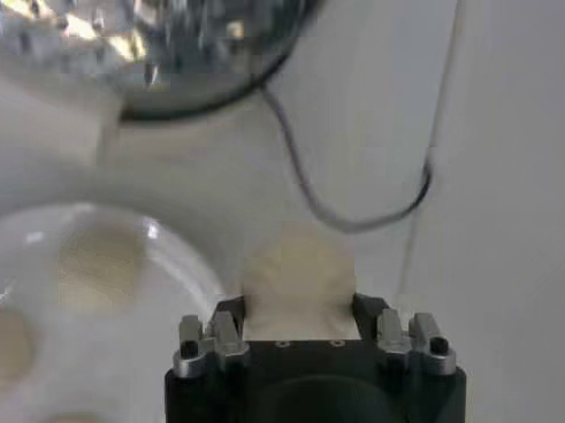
1. is point (7, 179) more distant from the lens than point (540, 272)
Answer in JSON.
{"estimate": false}
2. How far off is point (329, 87) from whoever took this picture? (Unit: m) Answer in JSON.
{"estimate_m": 0.496}
3. how far between point (346, 48) and point (7, 179)
(Unit: m) Answer in JSON.
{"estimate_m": 0.425}
4. Less than 0.88 meters between the lens and point (346, 48)? Answer in JSON.
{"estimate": true}
5. Nearer to camera: point (60, 92), or point (257, 228)? Answer in JSON.
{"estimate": "point (60, 92)"}
6. What's the camera's distance to point (81, 144)? (Unit: m) Answer in JSON.
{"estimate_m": 0.227}
